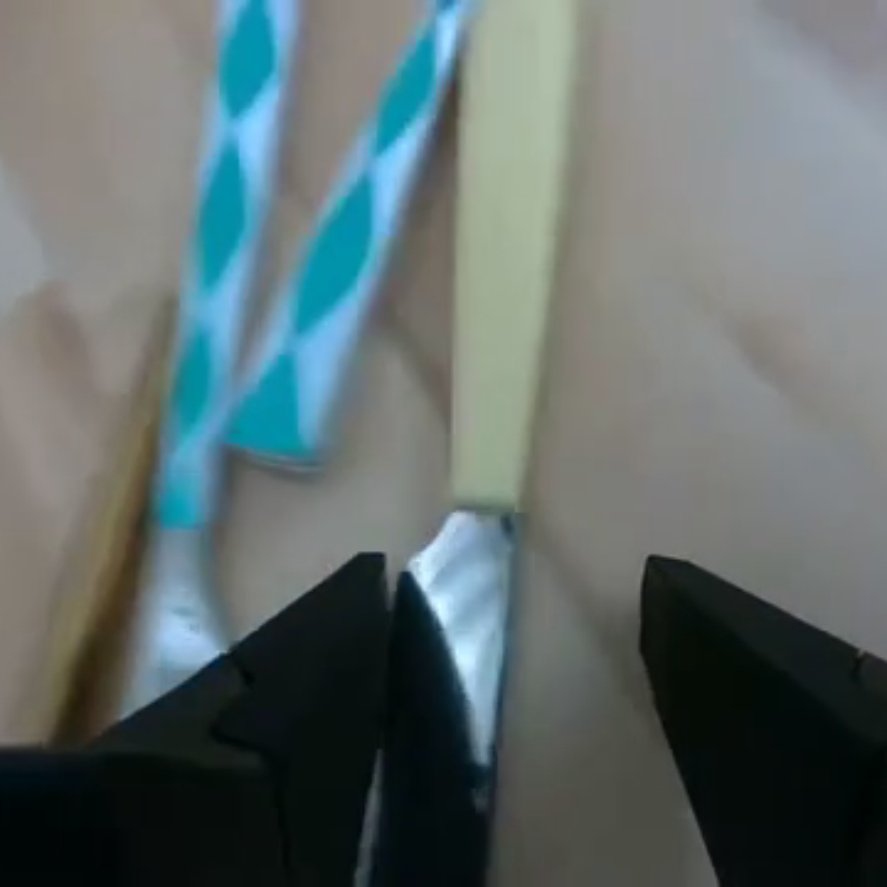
Question: To align with the stationary gripper, must the teal-and-white striped handle near (x=215, y=324) move right? Answer in JSON.
Answer: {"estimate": true}

Question: Is the gripper's aim off from the yellow handle near (x=516, y=126) by more than 0.03 metres? Answer in JSON.
Answer: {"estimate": true}

Question: which way does the yellow handle near (x=516, y=126) move in the image to get to the teal-and-white striped handle near (x=215, y=324), up or down? Answer in JSON.
Answer: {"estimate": "down"}

